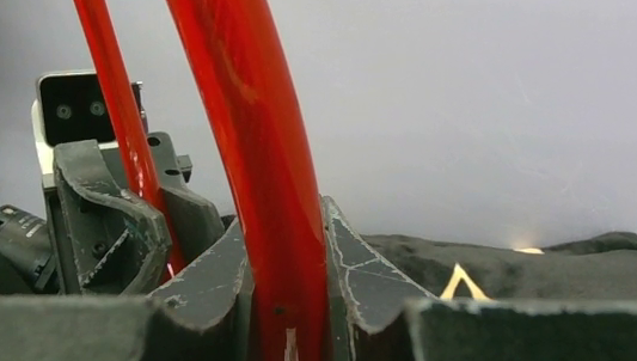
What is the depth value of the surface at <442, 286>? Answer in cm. 55.8 cm.
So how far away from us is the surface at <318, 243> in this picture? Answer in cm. 9.5 cm.
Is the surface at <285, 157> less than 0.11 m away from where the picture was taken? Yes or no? Yes.
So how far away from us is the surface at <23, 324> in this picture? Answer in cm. 3.3 cm.
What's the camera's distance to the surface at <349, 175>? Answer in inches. 26.5 in.
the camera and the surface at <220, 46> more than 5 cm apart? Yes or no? Yes.
